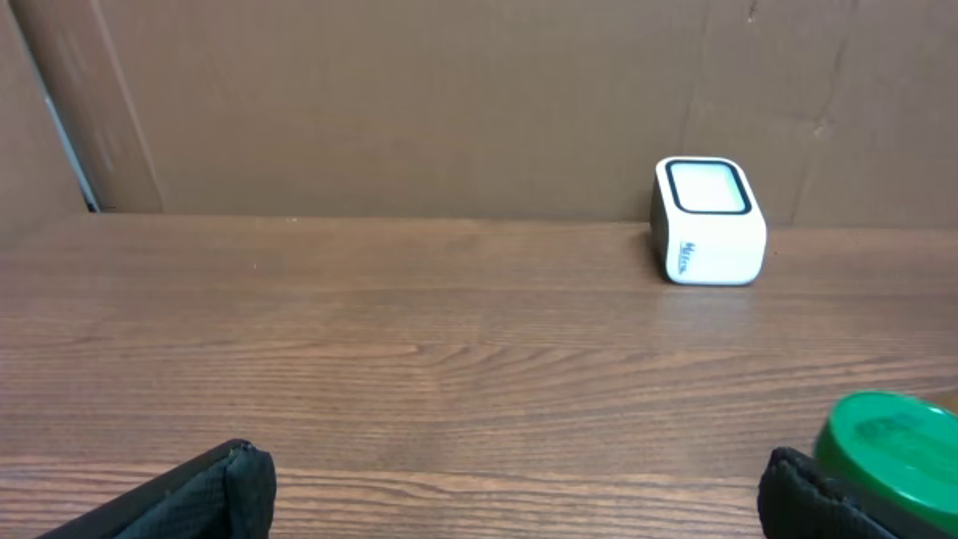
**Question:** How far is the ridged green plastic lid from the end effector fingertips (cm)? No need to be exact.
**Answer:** 20

